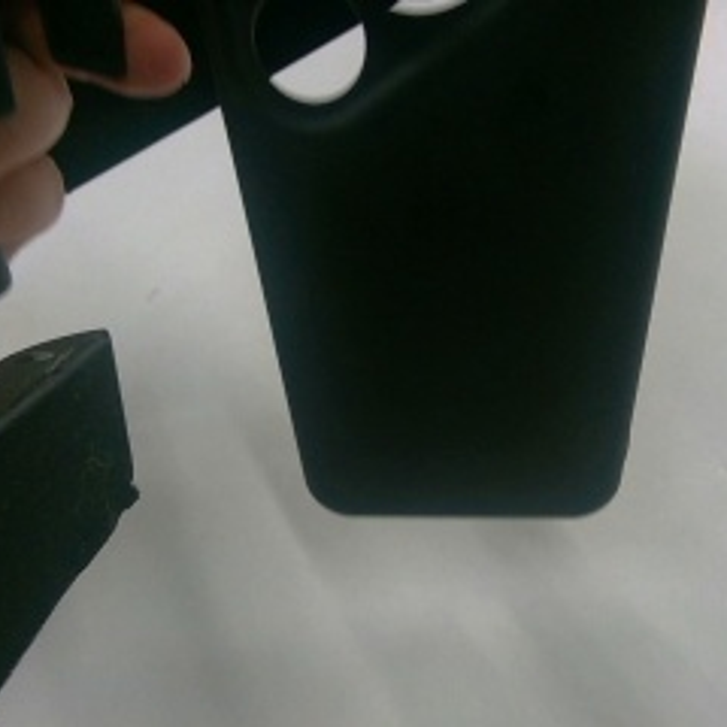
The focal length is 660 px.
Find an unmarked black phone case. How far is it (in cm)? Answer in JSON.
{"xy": [455, 192], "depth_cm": 11.1}
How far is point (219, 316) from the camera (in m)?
0.316
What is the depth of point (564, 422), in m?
0.133
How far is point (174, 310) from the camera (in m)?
0.328
